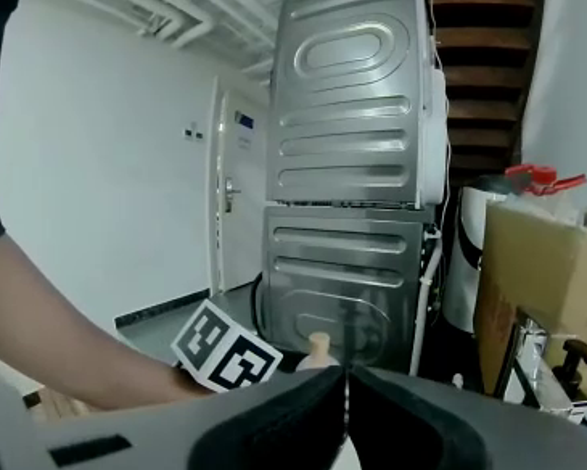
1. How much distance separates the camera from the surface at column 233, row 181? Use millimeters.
Estimated at 2511 millimeters.
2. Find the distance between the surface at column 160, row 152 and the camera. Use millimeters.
1880 millimeters or so.
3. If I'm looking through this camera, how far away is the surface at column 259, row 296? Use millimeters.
It's 1751 millimeters away.
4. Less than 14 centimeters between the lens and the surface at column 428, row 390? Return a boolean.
true
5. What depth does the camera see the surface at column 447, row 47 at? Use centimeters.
109.4 centimeters from the camera.
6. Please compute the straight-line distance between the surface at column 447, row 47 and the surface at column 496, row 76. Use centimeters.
Close to 41.0 centimeters.
